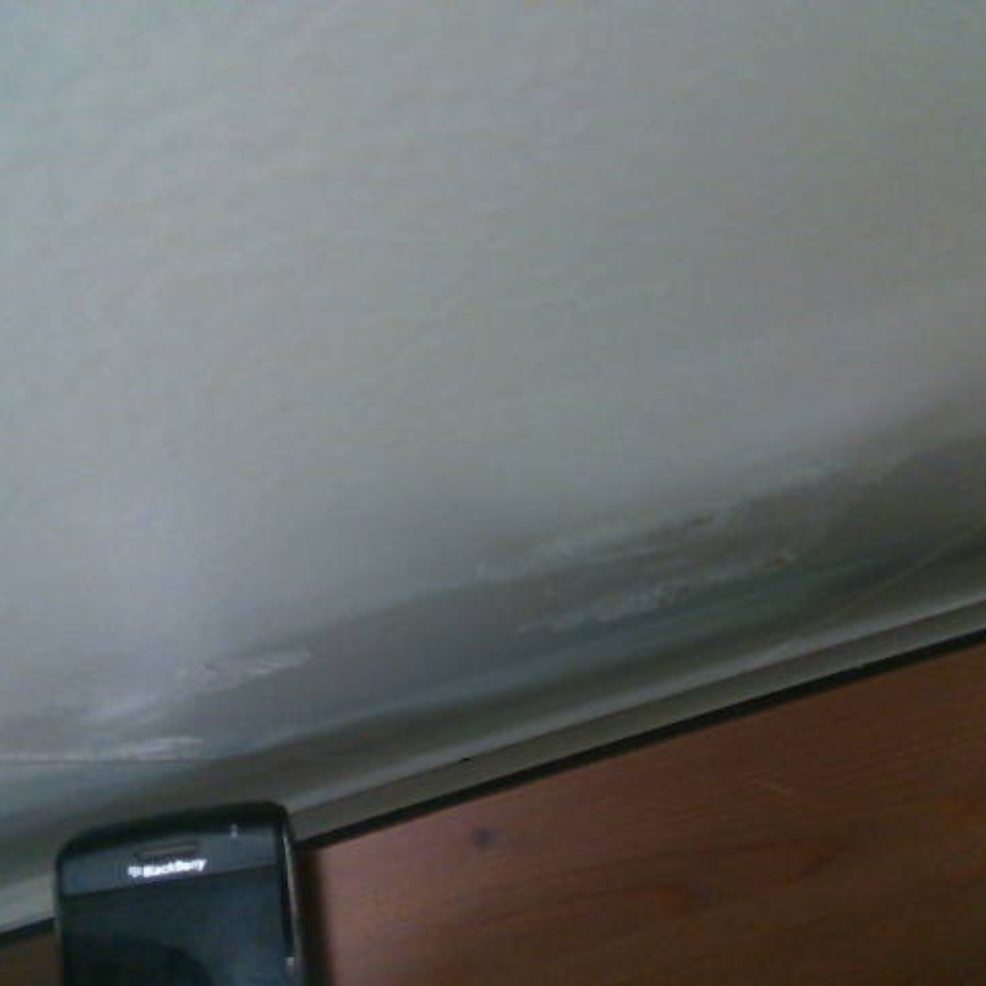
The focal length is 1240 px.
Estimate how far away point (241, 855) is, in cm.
31.1
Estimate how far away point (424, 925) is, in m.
0.320
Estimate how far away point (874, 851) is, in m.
0.323
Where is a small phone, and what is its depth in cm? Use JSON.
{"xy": [179, 898], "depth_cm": 30.9}
